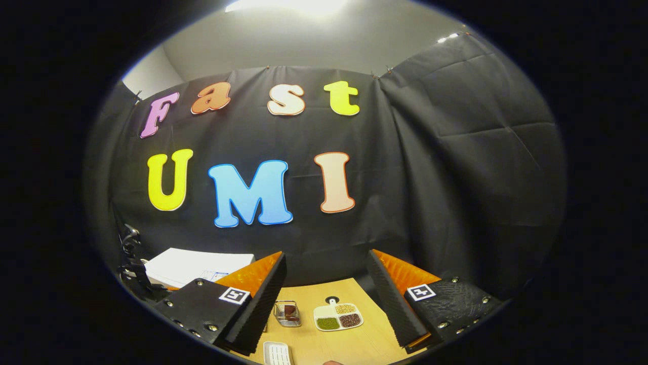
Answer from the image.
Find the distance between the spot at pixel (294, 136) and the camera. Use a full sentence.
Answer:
In camera coordinates, the spot at pixel (294, 136) has a depth of 0.71 m.
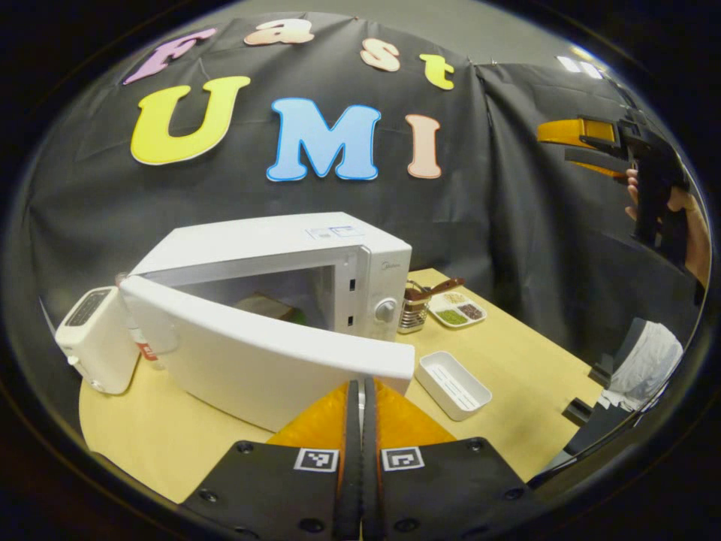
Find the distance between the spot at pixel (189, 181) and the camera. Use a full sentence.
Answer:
In camera coordinates, the spot at pixel (189, 181) has a depth of 0.47 m.
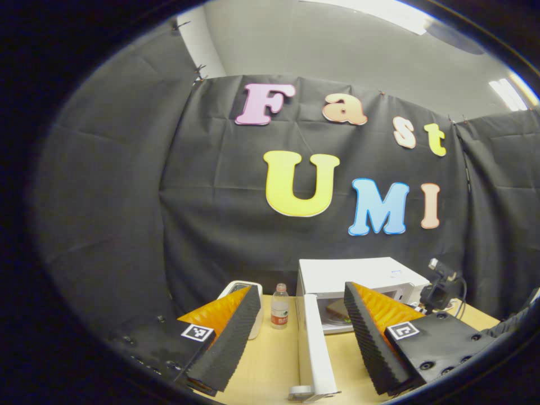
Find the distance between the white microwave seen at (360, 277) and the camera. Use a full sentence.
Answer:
In camera coordinates, the white microwave seen at (360, 277) has a depth of 0.48 m.
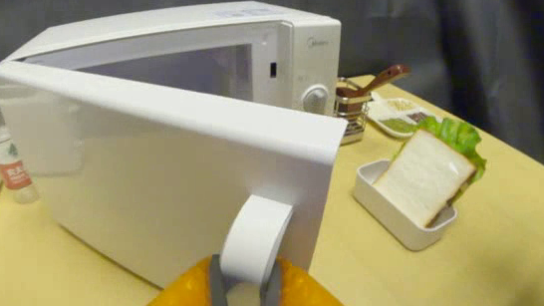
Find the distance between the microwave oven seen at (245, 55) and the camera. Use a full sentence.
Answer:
In camera coordinates, the microwave oven seen at (245, 55) has a depth of 0.43 m.
